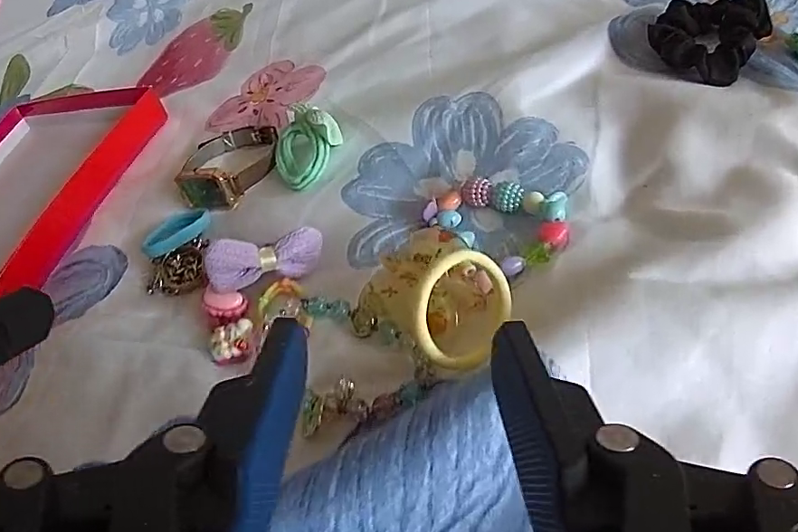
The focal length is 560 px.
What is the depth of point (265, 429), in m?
0.083
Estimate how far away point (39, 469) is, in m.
0.063
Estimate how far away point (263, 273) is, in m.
0.241
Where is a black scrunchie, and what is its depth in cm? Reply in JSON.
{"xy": [736, 20], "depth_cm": 24.7}
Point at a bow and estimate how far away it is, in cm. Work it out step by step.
Pixel: (234, 261)
Endpoints: (206, 268), (320, 251)
Size in the image = √((320 − 206)² + (268 − 251)²) = 115 px
True size ≈ 4.8 cm
Distance = focal length × true size ÷ size in the image = 560 × 4.8 ÷ 115 = 23.4 cm
